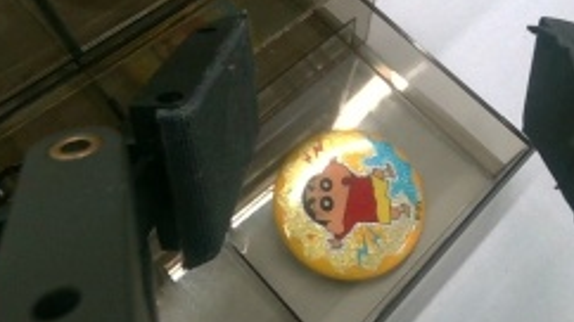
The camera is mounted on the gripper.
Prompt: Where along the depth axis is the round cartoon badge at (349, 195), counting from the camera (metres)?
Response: 0.144 metres.

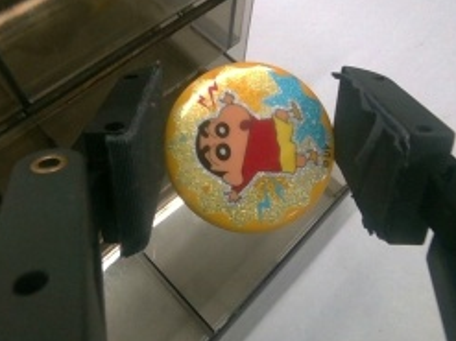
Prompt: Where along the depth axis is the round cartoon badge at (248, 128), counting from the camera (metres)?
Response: 0.103 metres.

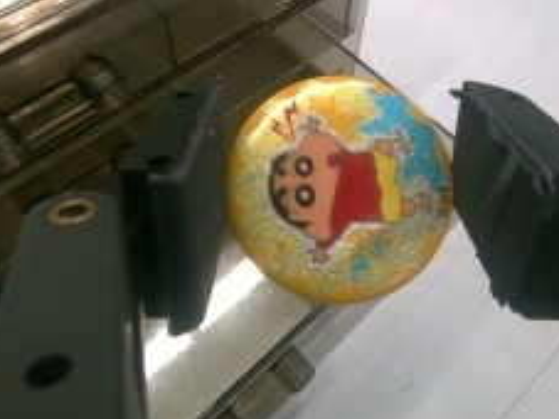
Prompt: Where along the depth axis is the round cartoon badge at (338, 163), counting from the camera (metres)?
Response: 0.103 metres.

